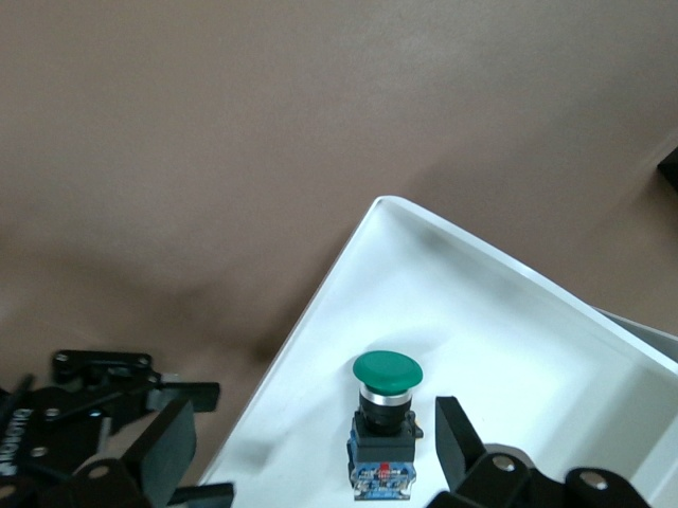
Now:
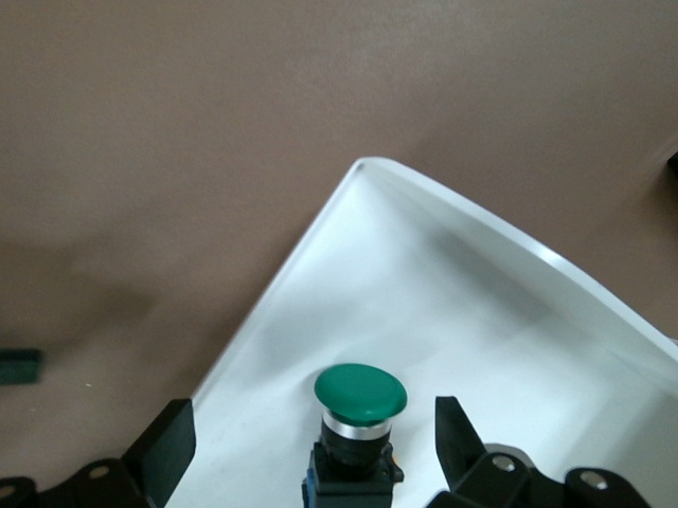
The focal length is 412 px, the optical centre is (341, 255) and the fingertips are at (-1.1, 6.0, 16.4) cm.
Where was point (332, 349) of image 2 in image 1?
[365, 340]
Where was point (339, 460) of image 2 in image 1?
[373, 421]
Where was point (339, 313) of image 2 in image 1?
[369, 313]
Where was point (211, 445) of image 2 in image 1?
[277, 414]
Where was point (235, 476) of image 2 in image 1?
[299, 438]
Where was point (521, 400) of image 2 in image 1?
[521, 377]
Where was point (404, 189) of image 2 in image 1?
[415, 219]
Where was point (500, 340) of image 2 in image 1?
[499, 329]
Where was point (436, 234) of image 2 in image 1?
[442, 248]
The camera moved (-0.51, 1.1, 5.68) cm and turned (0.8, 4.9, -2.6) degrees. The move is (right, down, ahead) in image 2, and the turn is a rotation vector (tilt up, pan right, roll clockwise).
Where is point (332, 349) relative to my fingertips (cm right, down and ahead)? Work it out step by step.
Match in image 1: (365, 340)
Lens distortion: small
Corrected for the turn = (365, 340) rotated by (-0.8, -4.9, 2.6) degrees = (326, 346)
Disparity in x = 326 − 332 = -6 px, too small to triangulate
Depth by eye ≈ 18.2 cm
Right of the camera = (x − centre x) × depth ÷ focal length = (332 − 341) × 18.2 ÷ 412 = -0.4 cm
Down from the camera = (y − centre y) × depth ÷ focal length = (349 − 255) × 18.2 ÷ 412 = 4.2 cm
From the fingertips = (right, down, depth) − fingertips = (-0.4, 4.2, 18.2) − (-1.1, 6.0, 16.4) = (0.7, -1.8, 1.8) cm
If I closed now, would that point be between the fingertips? no
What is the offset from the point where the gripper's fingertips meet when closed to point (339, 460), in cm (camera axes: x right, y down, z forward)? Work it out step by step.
Match in image 1: (373, 421)
Lens distortion: small
Corrected for the turn = (373, 421) rotated by (-0.8, -4.9, 2.6) degrees = (330, 428)
Disparity in y = 428 − 460 = -32 px
Pixels from centre = 428 − 255 = 173 px
Depth = (focal length × move down − pixels from centre × move ahead) ÷ disparity = (412 × 1.1 − 173 × 5.68) ÷ (-32) = (453.2 − 982.64) ÷ (-32) = -529.44 ÷ (-32) = 16.5 cm
Right of the camera = (x − centre x) × depth ÷ focal length = (339 − 341) × 16.5 ÷ 412 = -0.1 cm
Down from the camera = (y − centre y) × depth ÷ focal length = (460 − 255) × 16.5 ÷ 412 = 8.2 cm
From the fingertips = (right, down, depth) − fingertips = (-0.1, 8.2, 16.5) − (-1.1, 6.0, 16.4) = (1.0, 2.2, 0.1) cm
If I closed now, would that point be between the fingertips? no
